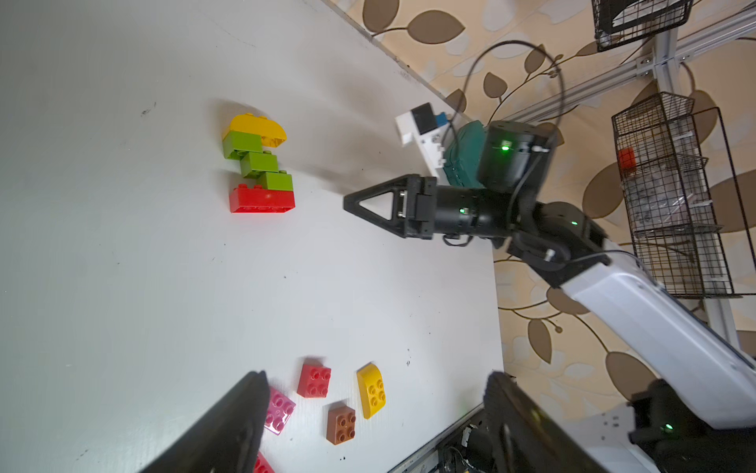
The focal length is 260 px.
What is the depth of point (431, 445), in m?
0.478
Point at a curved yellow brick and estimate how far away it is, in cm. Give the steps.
Pixel: (260, 127)
Edge pixels: (229, 125), (285, 134)
Size in the image = sqrt((285 - 229)^2 + (134 - 125)^2) = 57 px
True size ≈ 6.2 cm
Distance from the camera = focal length * true size / size in the image = 260 * 6.2 / 57 = 28.3 cm
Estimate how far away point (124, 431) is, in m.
0.220
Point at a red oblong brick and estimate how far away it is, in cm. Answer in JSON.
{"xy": [262, 200], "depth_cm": 29.6}
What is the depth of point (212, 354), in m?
0.270
